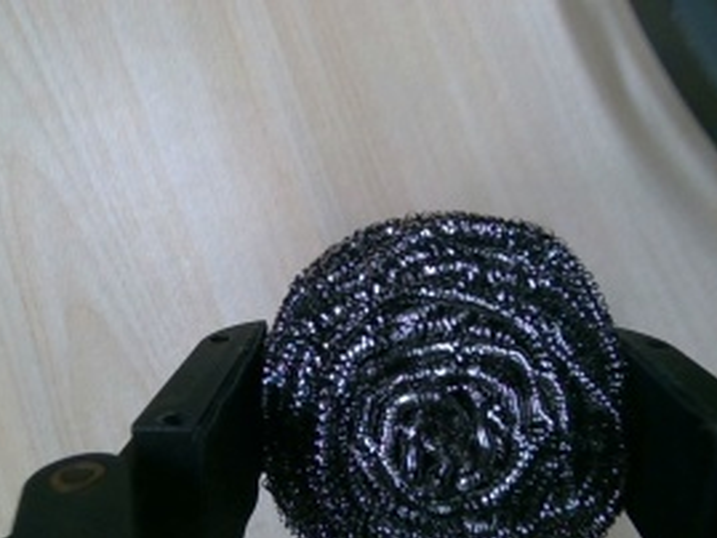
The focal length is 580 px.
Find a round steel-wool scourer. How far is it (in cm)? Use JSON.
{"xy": [446, 368], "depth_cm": 6.6}
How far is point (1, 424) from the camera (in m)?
0.159
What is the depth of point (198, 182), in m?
0.154
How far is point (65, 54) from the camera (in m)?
0.155
